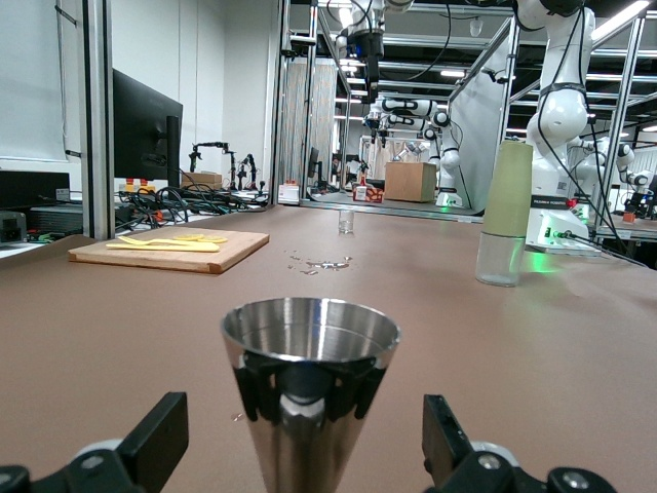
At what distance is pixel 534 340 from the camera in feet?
1.393

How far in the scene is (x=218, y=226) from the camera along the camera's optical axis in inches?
43.81

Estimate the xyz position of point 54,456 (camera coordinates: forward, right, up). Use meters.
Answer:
(0.209, -0.147, -0.109)

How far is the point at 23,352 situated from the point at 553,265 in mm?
931

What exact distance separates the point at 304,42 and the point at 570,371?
1.844 m

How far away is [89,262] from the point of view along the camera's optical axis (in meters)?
0.605

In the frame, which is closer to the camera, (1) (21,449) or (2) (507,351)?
(1) (21,449)

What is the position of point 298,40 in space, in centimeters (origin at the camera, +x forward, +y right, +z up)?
(181.4, -15.6, 96.5)

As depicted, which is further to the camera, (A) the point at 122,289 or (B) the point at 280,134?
(B) the point at 280,134

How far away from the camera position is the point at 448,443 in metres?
0.115

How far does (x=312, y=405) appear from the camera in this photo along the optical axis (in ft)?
0.407

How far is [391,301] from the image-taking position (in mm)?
526

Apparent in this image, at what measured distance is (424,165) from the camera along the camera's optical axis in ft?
11.341

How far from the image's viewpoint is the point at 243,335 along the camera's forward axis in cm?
16.1

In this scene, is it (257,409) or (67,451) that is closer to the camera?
(257,409)

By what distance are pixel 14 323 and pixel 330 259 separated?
1.618 ft

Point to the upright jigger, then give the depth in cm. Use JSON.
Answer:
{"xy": [309, 384], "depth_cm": 12.2}

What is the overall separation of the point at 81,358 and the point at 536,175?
111.1 cm
